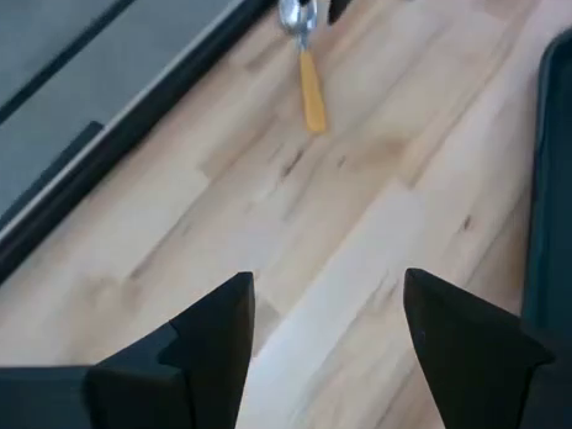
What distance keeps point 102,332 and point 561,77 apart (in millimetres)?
466

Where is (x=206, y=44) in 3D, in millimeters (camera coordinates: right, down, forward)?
(-85, -181, 429)

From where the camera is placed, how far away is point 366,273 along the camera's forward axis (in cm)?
32.1

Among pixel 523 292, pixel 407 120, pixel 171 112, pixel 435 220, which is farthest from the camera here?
pixel 171 112

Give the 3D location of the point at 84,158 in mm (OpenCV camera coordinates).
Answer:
(-198, -55, 394)

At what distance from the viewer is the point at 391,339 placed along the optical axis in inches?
11.73

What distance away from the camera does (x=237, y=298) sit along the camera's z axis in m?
0.086

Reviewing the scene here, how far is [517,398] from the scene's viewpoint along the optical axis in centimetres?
6.0

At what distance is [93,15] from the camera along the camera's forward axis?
1.960 m

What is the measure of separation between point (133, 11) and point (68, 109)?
573 mm

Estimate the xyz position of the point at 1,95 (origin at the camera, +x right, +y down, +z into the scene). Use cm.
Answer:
(-131.6, -55.1, 185.4)

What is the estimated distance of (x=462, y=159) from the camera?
0.347m

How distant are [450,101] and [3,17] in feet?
8.259

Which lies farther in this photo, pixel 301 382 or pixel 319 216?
pixel 319 216

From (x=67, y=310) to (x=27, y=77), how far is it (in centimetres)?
196.6

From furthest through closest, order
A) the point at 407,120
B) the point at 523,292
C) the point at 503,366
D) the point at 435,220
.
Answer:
the point at 407,120 > the point at 435,220 > the point at 523,292 > the point at 503,366

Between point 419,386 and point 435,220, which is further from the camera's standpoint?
point 435,220

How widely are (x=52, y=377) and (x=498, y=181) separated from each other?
36.2 cm

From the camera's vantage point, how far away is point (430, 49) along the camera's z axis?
39.9 centimetres

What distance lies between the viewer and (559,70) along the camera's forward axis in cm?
36.0

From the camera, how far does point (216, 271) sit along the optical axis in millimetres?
342

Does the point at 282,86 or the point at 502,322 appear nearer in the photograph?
the point at 502,322

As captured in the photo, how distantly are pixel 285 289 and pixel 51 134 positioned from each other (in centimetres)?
174.0
